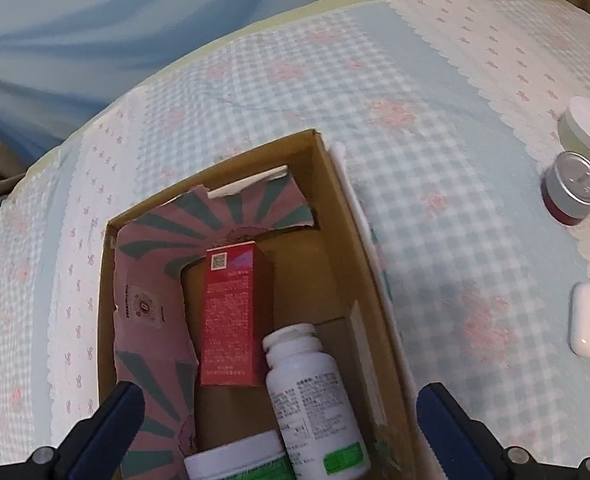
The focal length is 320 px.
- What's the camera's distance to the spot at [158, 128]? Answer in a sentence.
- I'd estimate 41.1 centimeters.
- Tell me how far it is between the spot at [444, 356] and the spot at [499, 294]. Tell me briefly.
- About 6.4 centimeters, straight-line.
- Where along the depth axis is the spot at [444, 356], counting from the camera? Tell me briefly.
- 19.8 centimeters or so.
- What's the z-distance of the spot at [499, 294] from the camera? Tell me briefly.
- Maybe 20.3 centimeters.
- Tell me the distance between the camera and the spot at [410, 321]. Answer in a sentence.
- It's about 21.6 centimeters away.
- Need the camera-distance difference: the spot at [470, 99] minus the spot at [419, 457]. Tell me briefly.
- Around 17.8 centimeters deeper.
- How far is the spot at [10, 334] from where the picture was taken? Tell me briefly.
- 36.2 centimeters, roughly.
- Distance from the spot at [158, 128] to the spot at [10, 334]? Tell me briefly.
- About 41.3 centimeters.
